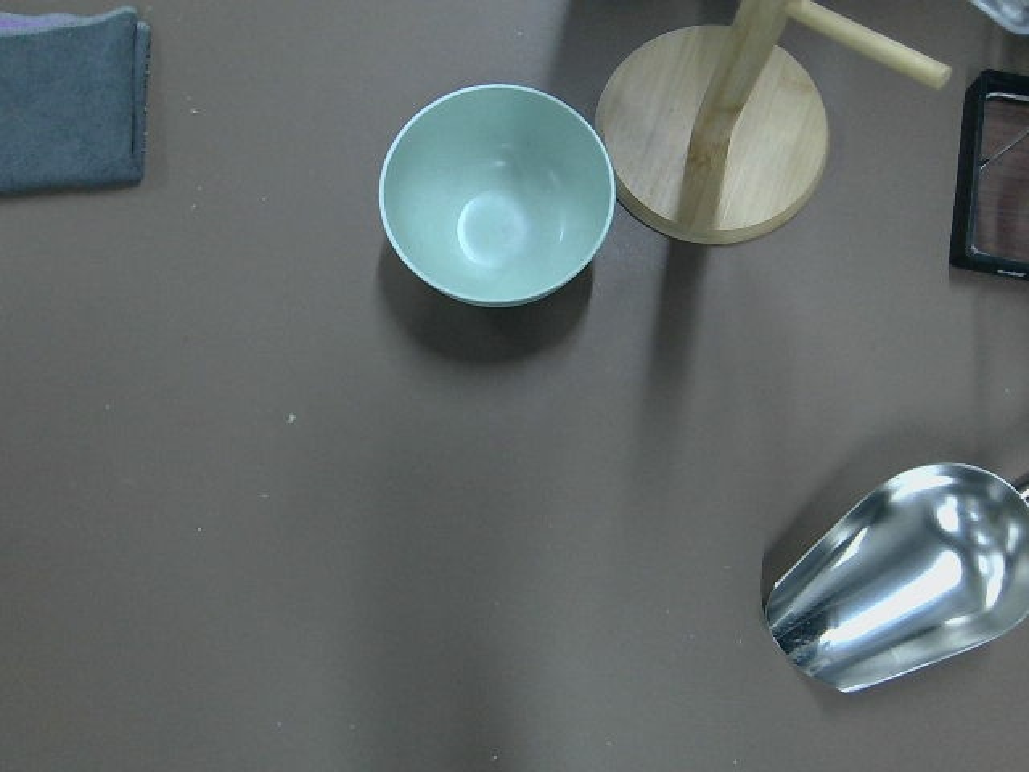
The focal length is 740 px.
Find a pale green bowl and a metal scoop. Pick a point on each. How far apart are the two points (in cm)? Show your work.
Pale green bowl: at (499, 177), depth ≈ 47.0 cm
Metal scoop: at (917, 579), depth ≈ 41.4 cm
Offset in the image plane ≈ 33.5 cm
Depth offset = 47.0 − 41.4 = 5.6 cm
Distance = √(offset in the image plane² + depth offset²) = √(33.5² + 5.6²) = 34.0 cm
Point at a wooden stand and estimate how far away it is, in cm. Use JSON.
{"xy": [713, 124], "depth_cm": 45.0}
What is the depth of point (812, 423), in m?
0.449
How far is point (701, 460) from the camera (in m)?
0.445
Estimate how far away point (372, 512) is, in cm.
44.3
